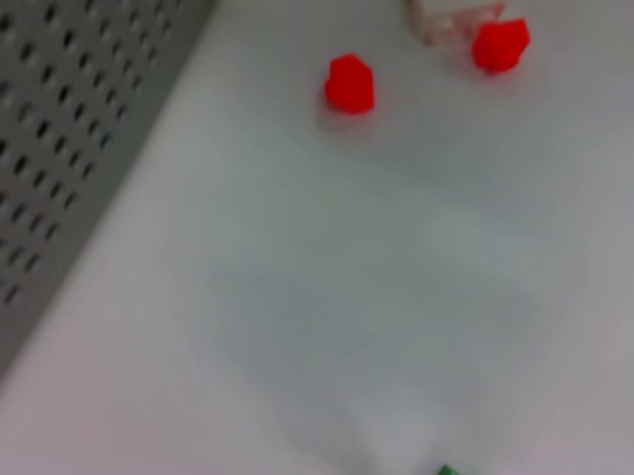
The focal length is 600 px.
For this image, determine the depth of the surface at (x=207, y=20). 21.6 centimetres
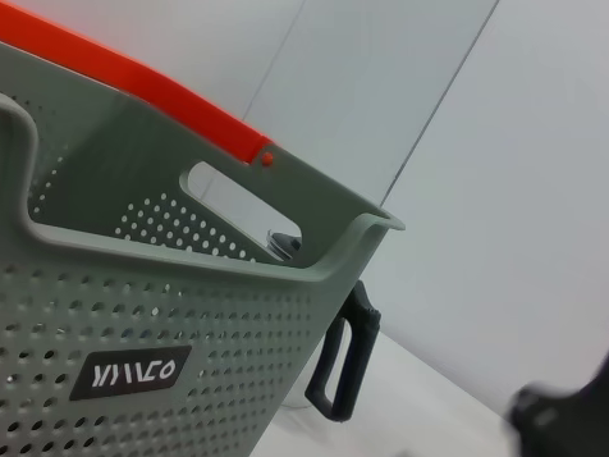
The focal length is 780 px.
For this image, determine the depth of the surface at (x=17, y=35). 46.7 centimetres
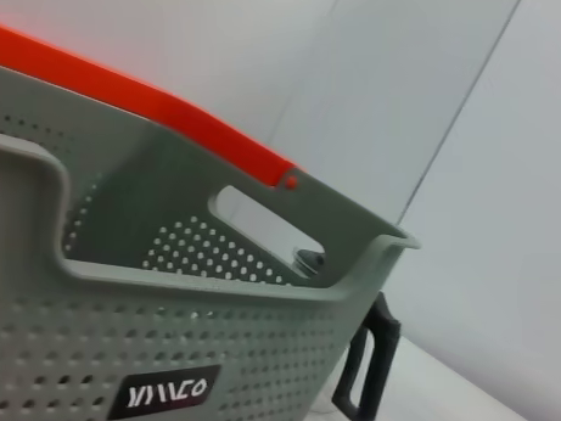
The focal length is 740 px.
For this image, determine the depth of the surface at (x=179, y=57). 57.7 centimetres
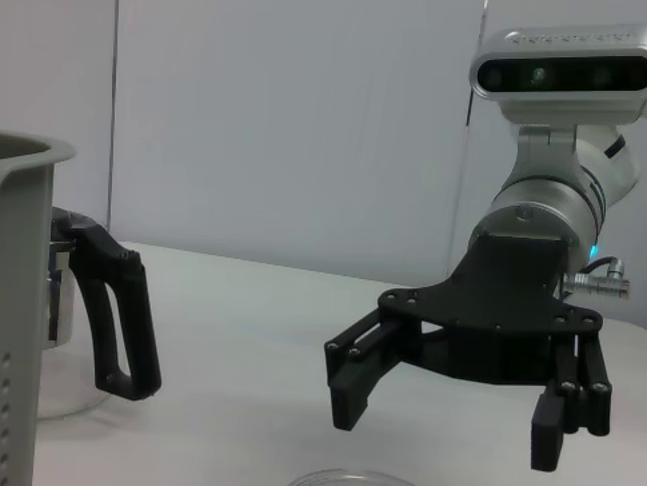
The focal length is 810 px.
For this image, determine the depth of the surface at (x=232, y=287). 78.3 centimetres
